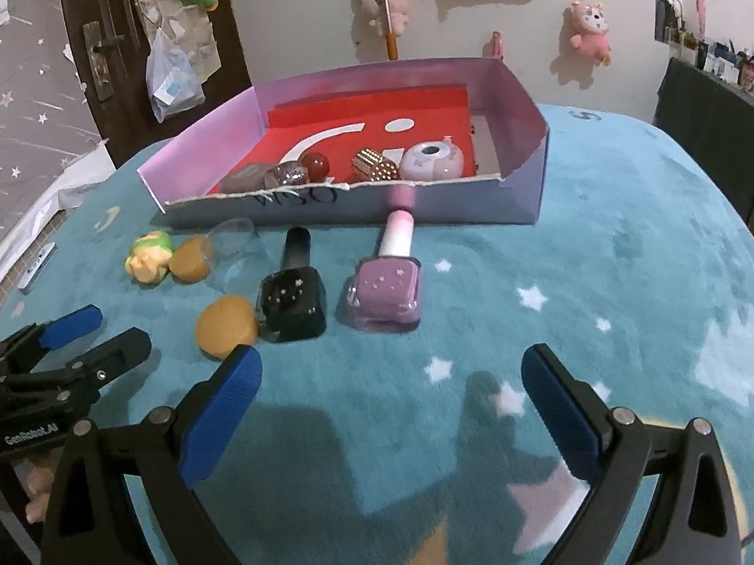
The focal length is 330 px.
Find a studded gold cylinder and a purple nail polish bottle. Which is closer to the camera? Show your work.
Studded gold cylinder: pixel (370, 165), depth ≈ 23.6 cm
Purple nail polish bottle: pixel (384, 288), depth ≈ 15.4 cm
Compare the depths: 15.4 < 23.6
Closer to the camera: purple nail polish bottle
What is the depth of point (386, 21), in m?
0.909
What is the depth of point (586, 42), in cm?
80.8
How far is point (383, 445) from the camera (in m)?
0.116
